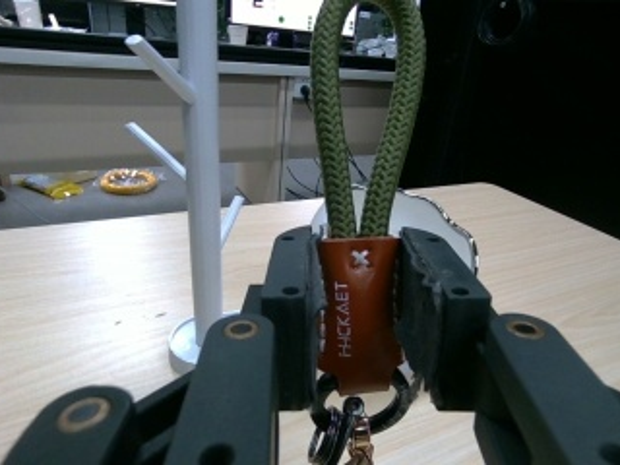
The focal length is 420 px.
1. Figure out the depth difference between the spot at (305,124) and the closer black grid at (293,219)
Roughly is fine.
Black grid not visible.
2. Could you estimate how far the keychain at (357,299) is from the camera? Roughly is fine.
About 95 mm.
3. Report the depth value at the spot at (545,258). Roughly is fine.
About 503 mm.
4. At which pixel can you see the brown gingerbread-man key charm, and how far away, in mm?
Brown gingerbread-man key charm not found.
5. Give a pixel on a white branched stand, and its distance along the optical axis in mm.
(200,165), 240 mm
